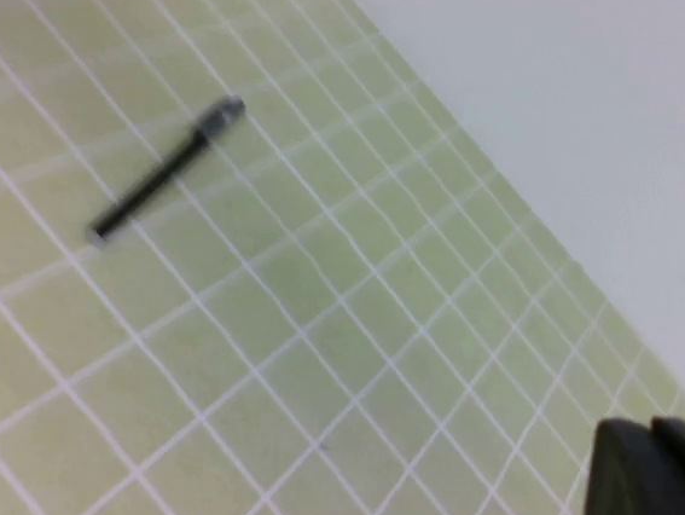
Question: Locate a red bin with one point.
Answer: Not visible

